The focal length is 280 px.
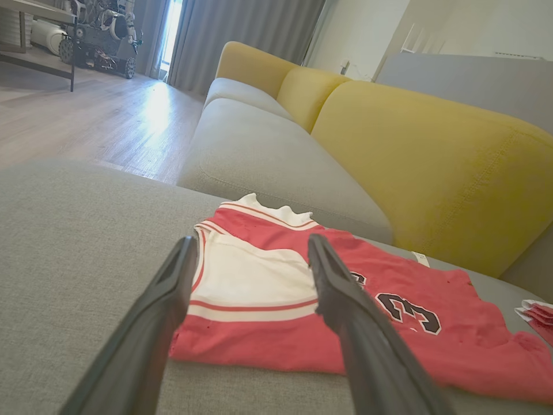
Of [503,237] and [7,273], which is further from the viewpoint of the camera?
[503,237]

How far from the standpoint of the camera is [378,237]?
75.0 cm

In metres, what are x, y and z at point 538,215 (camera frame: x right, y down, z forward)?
(0.638, 0.021, 0.719)

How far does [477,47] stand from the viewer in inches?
58.82

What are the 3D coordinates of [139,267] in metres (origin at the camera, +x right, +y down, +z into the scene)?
(-0.127, 0.056, 0.250)

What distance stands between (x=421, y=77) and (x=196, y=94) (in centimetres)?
267.5

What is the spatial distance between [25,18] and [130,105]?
1.33 meters

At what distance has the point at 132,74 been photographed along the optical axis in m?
2.91

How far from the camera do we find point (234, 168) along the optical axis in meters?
0.65

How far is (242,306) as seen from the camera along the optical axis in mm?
235

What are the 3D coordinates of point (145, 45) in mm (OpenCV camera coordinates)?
(-1500, -1867, 3139)

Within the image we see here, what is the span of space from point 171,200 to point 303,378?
27.8cm

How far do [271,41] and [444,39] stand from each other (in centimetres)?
218.4

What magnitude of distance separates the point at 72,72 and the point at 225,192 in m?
1.90

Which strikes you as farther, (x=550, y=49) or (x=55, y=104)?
(x=55, y=104)

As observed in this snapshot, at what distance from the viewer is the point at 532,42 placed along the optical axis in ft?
4.02

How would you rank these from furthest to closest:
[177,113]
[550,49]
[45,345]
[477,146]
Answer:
[177,113]
[550,49]
[477,146]
[45,345]

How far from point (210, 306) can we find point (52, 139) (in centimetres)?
137.6

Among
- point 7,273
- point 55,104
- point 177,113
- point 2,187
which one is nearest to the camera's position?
point 7,273

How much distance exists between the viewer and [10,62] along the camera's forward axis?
1.70 m

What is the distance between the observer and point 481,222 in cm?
70.7

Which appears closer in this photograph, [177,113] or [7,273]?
[7,273]

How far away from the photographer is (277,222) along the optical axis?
411mm
